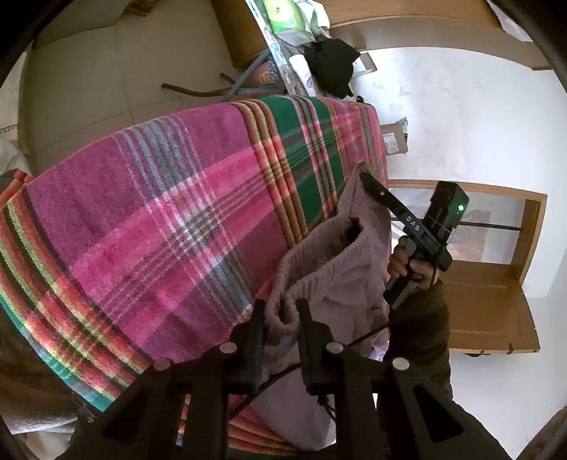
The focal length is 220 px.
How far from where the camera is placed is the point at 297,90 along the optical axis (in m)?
0.377

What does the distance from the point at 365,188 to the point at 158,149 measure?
0.265m

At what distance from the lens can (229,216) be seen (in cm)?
11.1

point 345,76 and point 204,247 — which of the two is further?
point 345,76

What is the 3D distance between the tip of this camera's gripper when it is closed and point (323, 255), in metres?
0.075

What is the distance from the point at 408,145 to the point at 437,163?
0.239 metres

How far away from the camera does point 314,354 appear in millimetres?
77

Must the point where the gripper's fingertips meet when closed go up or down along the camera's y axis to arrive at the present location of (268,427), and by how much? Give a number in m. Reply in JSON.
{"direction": "down", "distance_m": 0.135}

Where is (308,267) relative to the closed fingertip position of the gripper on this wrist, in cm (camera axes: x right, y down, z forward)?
(2.2, -1.9, 4.3)

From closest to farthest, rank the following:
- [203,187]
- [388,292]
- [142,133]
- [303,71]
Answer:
[142,133] < [203,187] < [388,292] < [303,71]

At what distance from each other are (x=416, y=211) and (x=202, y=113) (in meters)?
1.987

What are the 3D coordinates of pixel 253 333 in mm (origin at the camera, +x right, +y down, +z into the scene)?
(-12, 37, 88)

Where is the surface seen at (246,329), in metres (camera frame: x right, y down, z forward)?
(-0.015, 0.036, 0.091)

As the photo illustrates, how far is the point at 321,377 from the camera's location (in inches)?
2.60

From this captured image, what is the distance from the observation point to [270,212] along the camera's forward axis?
0.458ft

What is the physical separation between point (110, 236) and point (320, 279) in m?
0.137

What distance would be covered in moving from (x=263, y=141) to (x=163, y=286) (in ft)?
0.339

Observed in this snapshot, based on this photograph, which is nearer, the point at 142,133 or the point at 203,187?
the point at 142,133

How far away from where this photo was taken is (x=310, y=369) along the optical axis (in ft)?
0.229

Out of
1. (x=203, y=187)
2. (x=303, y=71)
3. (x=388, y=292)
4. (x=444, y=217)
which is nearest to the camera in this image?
(x=203, y=187)

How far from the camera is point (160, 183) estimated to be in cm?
7.7

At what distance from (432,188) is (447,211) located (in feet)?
4.426

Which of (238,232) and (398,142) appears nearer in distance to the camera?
(238,232)

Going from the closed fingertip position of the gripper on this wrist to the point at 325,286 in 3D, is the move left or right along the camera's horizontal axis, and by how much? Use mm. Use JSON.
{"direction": "right", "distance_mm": 35}

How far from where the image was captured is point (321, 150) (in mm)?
197

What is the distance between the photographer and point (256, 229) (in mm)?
130

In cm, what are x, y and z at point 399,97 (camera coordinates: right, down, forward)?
(75.4, -96.6, 98.6)
